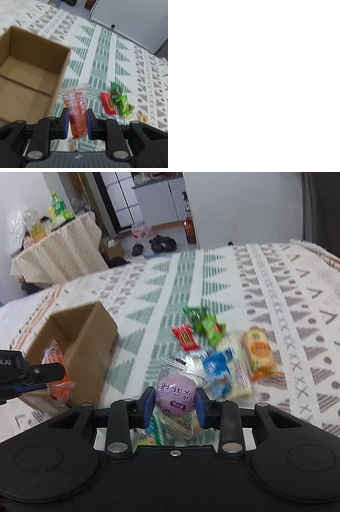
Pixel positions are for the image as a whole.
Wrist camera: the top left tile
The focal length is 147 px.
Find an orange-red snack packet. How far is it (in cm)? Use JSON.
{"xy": [76, 111], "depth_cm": 14.7}
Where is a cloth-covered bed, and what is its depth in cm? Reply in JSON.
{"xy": [109, 55], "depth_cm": 53.9}
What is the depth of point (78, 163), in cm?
5.4
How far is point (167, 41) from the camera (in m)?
1.489
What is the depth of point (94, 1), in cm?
172.6
